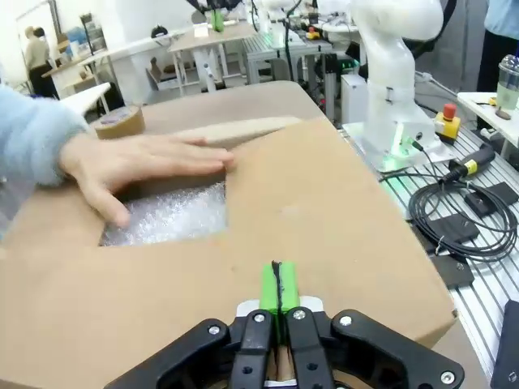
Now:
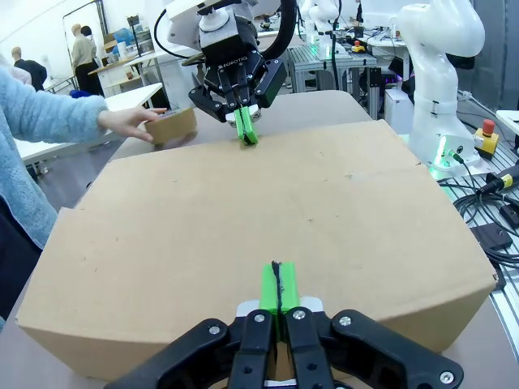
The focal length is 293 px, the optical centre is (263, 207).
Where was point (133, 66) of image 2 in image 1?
[86, 66]
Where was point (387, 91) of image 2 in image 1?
[343, 76]
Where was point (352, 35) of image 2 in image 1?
[306, 21]
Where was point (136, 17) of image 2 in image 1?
[89, 15]
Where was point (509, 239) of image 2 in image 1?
[476, 230]
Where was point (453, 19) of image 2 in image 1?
[410, 0]
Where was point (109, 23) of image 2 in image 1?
[62, 22]
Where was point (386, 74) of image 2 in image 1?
[342, 59]
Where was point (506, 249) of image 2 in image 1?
[473, 240]
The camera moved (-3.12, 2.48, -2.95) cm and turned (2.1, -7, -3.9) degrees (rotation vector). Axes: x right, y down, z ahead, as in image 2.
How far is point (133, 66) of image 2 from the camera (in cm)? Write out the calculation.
In image 1: (86, 66)
Lens distortion: too large to triangulate
Estimated depth ≈ 317.7 cm
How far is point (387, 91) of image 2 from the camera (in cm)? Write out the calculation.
In image 1: (343, 76)
Lens distortion: too large to triangulate
Estimated depth ≈ 178.8 cm
